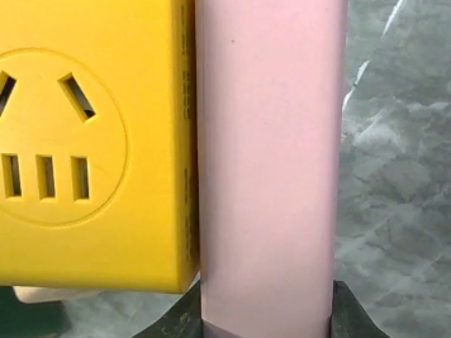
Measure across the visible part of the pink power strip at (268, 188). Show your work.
Physical size ≈ 2.6 cm
Opposite edges: (200, 188), (336, 188)
Size in the image = 336 - 200 = 136 px
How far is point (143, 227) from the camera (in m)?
0.100
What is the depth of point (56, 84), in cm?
9.3
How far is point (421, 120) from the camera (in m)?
0.260
